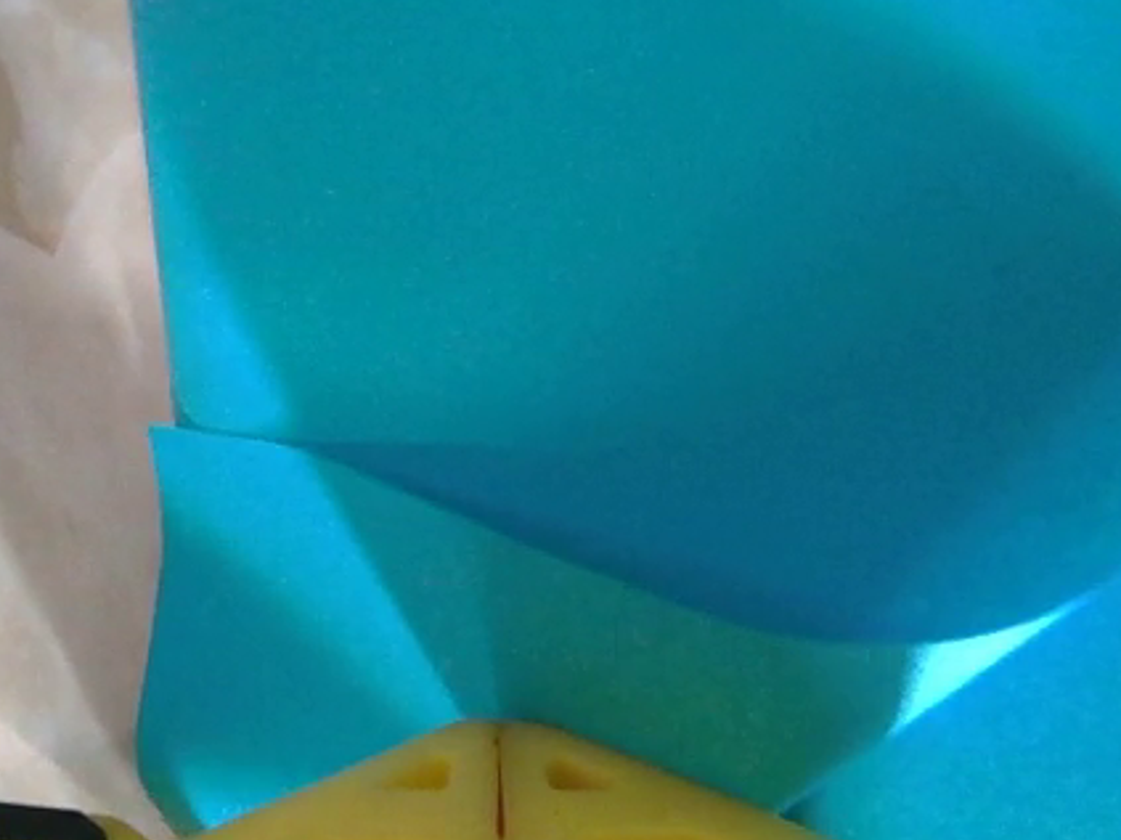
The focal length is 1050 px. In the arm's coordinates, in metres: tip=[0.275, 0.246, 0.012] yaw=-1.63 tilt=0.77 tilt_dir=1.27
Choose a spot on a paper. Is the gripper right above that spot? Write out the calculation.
Paper: at (700, 133)
Going straight down, the gripper lands at: (508, 769)
Gap right in the picture ≈ 0.017 m
Gap up in the picture ≈ 0.057 m
Picture right, in the arm's axes = (cos(yaw), sin(yaw)) = (cos(-1.63), sin(-1.63)) = (-0.059, -0.998)
Picture up, in the arm's axes = (-sin(yaw), cos(yaw)) = (0.998, -0.059)
Move = gap right * picture right + gap up * picture up = 0.017 * (-0.059, -0.998) + 0.057 * (0.998, -0.059) = (0.056, -0.020) m
Goal = tip + move = (0.275, 0.246) + (0.056, -0.020) = (0.331, 0.226) m
Distance to move = sqrt(0.056^2 + (-0.020)^2) = 0.059 m
Lined up (within 0.02 m)? 0.059 >= 0.02, so no
